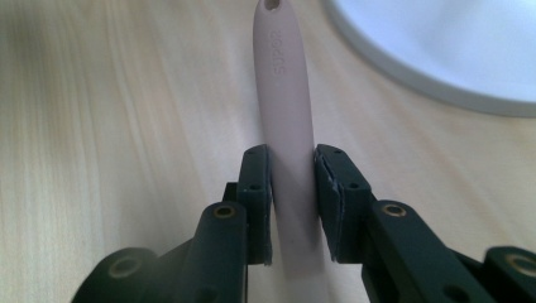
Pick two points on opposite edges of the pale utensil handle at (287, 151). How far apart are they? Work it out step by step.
Physical span ≈ 1.5 cm
Edge pixels: (271, 153), (314, 149)
Span in the image = √((314 - 271)² + (153 - 149)²) = 43 px
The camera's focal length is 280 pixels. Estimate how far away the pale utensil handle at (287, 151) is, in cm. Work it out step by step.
Distance from the camera = focal length · physical span / span in the image = 280 · 1.5 / 43 = 9.8 cm
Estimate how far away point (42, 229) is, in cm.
12.6
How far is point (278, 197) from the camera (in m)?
0.095
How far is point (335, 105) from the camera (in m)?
0.148
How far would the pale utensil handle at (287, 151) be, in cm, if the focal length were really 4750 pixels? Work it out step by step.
Distance from the camera = focal length · physical span / span in the image = 4750 · 1.5 / 43 = 165.7 cm
